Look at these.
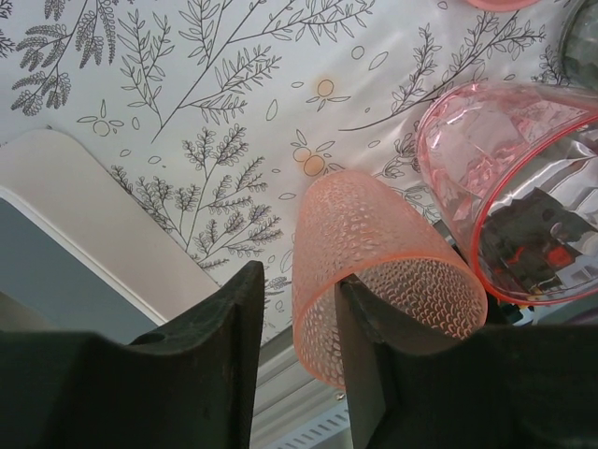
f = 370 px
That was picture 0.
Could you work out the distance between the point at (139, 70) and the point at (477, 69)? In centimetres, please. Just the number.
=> 16.9
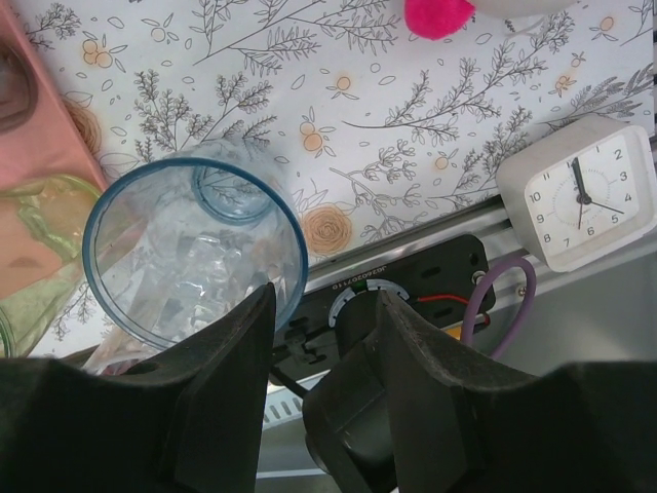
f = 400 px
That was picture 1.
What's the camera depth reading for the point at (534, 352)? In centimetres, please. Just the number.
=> 37.3
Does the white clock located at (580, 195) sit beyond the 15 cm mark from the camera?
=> Yes
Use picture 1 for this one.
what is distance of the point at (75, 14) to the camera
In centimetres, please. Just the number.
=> 23.3
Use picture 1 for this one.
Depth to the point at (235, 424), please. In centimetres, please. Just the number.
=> 8.6
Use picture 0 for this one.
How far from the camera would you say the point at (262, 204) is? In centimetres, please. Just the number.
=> 21.9
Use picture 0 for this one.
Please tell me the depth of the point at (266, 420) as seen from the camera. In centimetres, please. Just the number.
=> 34.5
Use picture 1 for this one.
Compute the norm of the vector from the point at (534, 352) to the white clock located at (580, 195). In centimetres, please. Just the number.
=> 16.6
